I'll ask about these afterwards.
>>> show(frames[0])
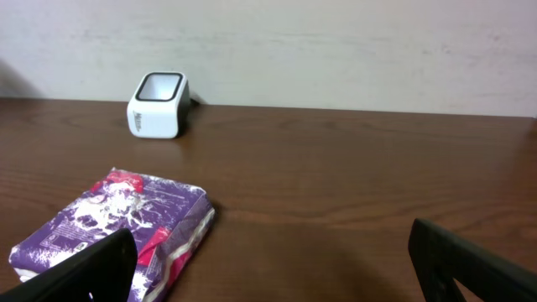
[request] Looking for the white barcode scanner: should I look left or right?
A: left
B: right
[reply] A
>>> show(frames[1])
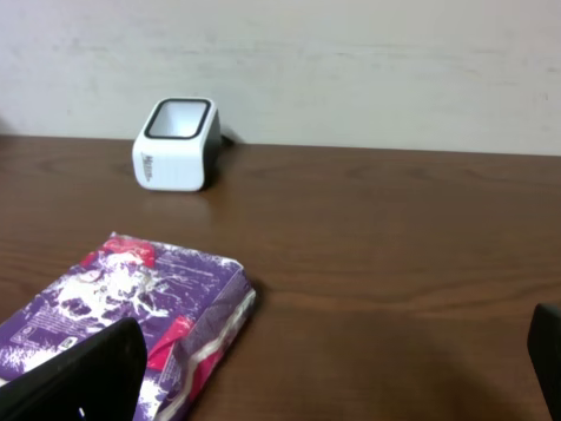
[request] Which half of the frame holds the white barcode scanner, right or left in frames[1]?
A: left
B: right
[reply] A
